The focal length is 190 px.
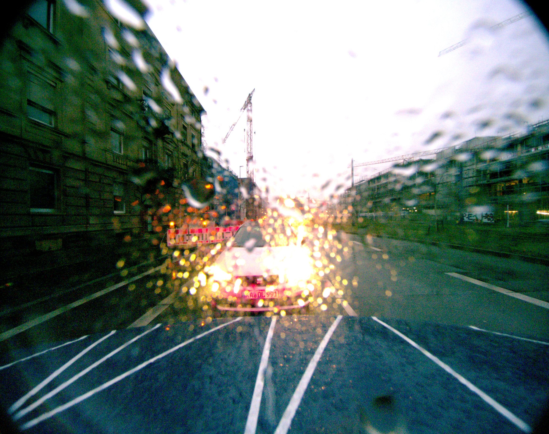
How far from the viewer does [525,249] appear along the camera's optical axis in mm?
8252

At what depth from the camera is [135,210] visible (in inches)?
504

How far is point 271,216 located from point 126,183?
1167 cm

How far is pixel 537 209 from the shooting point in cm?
3300

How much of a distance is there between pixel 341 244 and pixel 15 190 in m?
13.6

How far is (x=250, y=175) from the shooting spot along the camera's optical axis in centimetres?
3841

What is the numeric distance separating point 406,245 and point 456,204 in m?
59.0

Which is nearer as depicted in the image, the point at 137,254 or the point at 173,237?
the point at 137,254

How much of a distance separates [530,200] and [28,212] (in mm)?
65346

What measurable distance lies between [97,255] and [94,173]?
4.62 metres

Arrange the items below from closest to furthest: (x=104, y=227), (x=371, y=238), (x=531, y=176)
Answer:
(x=104, y=227)
(x=371, y=238)
(x=531, y=176)

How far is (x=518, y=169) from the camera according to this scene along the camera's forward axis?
3698 cm

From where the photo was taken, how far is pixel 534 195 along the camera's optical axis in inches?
1366

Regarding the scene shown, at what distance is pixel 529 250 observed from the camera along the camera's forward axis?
814cm

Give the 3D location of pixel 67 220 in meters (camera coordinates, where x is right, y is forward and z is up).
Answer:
(-9.38, 8.70, -0.06)

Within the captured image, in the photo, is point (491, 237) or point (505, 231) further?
point (505, 231)

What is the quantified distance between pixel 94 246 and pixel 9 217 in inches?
129

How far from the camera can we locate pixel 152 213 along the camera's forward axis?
1558cm

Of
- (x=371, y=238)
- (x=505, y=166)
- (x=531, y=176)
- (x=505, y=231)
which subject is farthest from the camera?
(x=505, y=166)

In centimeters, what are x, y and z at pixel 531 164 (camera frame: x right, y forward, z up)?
(4505, 3392, 952)

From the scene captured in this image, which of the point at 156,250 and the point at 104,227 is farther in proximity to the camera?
the point at 104,227

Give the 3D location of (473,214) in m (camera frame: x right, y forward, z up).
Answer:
(42.53, 41.34, 1.09)

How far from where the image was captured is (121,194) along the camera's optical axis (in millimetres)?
11880
